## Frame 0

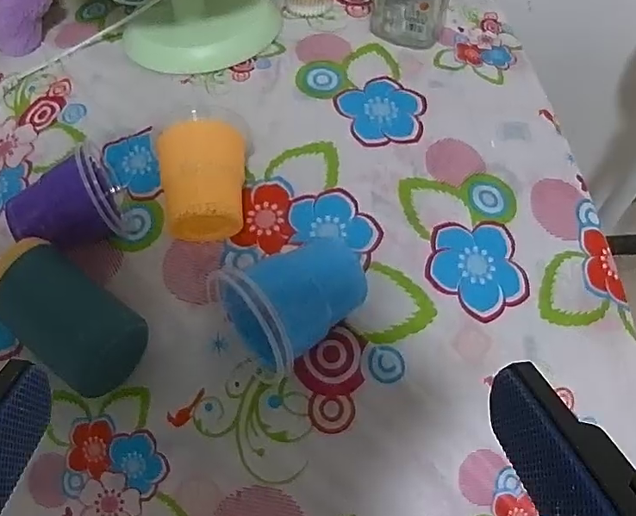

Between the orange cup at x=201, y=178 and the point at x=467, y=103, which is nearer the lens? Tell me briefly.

The orange cup at x=201, y=178 is nearer the lens.

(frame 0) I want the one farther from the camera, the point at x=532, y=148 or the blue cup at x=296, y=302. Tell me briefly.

Probably the point at x=532, y=148.

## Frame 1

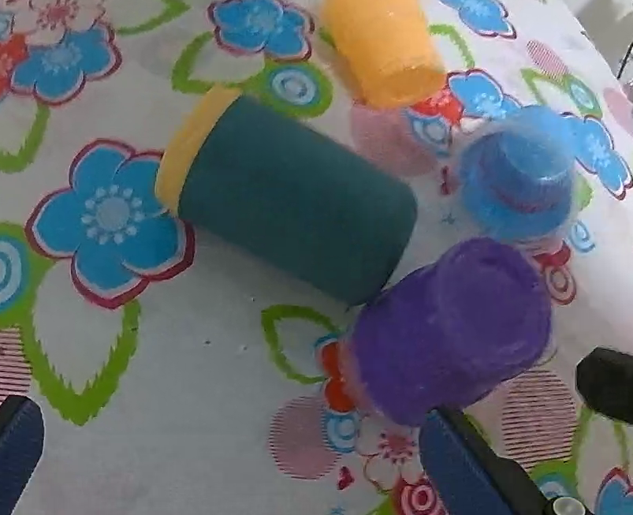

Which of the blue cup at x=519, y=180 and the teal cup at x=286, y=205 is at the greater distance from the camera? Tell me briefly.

Looks like the blue cup.

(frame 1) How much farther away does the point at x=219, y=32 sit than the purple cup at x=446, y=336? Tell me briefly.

It's 5.5 in deeper.

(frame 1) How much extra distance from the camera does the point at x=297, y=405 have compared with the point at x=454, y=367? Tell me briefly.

My estimate is 1.9 in.

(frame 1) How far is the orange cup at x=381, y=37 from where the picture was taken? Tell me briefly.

Somewhere near 10.4 in.

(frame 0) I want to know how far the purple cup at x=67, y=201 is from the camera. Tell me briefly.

Somewhere near 13.3 in.

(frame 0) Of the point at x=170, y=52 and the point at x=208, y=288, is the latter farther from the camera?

No

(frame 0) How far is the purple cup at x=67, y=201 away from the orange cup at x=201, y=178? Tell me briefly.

Just about 3.8 in.

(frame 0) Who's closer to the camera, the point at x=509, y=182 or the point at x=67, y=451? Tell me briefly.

The point at x=67, y=451 is nearer the lens.

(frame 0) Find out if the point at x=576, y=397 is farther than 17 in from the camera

No

